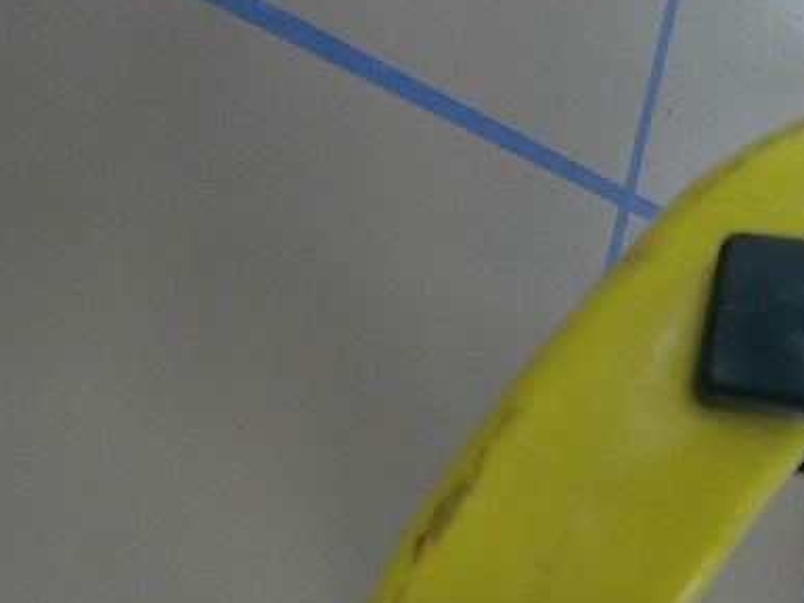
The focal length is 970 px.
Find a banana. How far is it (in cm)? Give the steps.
Location: (534, 595)
Edge pixels: (495, 412), (725, 558)
Span in pixels = √((725 - 495)² + (558 - 412)²) = 272 px
True span ≈ 3.3 cm
Depth = focal length · true span / span in pixels = 970 · 3.3 / 272 = 11.8 cm
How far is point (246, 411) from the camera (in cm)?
38.9
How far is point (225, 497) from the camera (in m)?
0.390
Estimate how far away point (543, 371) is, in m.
0.129
